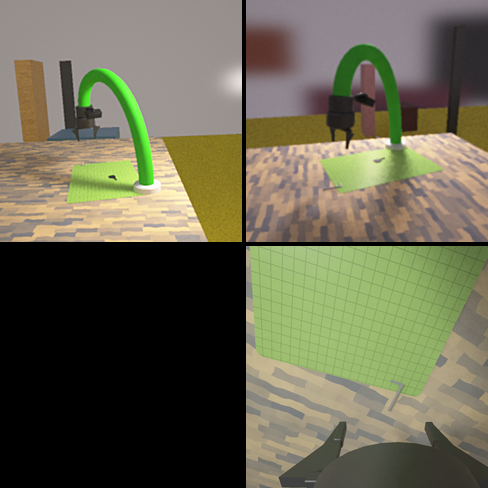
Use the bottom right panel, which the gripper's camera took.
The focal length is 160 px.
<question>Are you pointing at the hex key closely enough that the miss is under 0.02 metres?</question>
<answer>no</answer>
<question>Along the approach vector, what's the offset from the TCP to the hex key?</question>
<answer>0.115 metres</answer>
